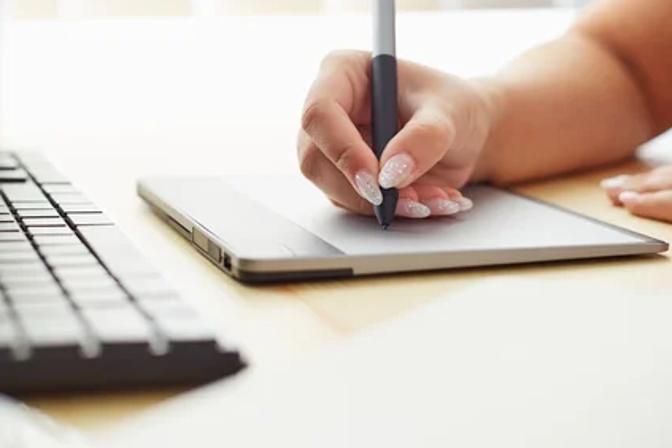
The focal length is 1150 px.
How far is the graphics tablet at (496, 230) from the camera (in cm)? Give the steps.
Endpoints: (187, 240), (659, 240)
Physical span ≈ 27.1 cm
Apparent span = 659 − 187 = 472 px
Distance = focal length × physical span ÷ apparent span = 1150 × 27.1 ÷ 472 = 66.0 cm
